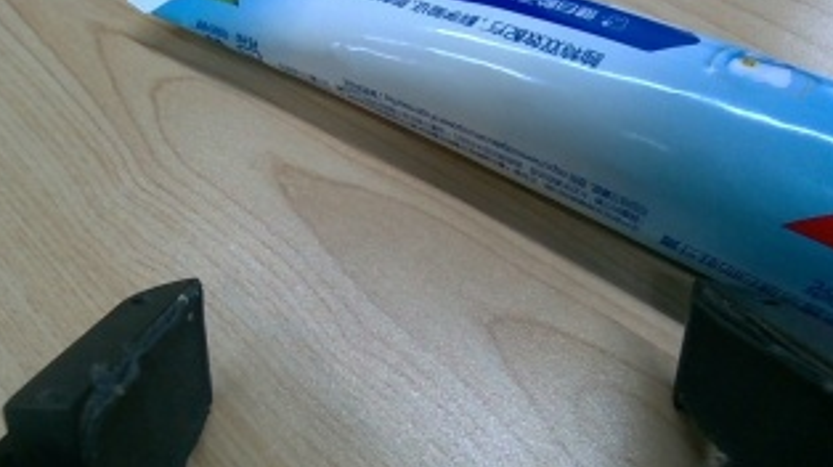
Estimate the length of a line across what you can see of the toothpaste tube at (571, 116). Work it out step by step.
Actual size ≈ 3.6 cm
Endpoints: (540, 192), (617, 8)
Apparent size = √((617 - 540)² + (192 - 8)²) = 199 px
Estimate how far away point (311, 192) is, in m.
0.12
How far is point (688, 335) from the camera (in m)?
0.08
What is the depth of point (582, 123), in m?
0.10
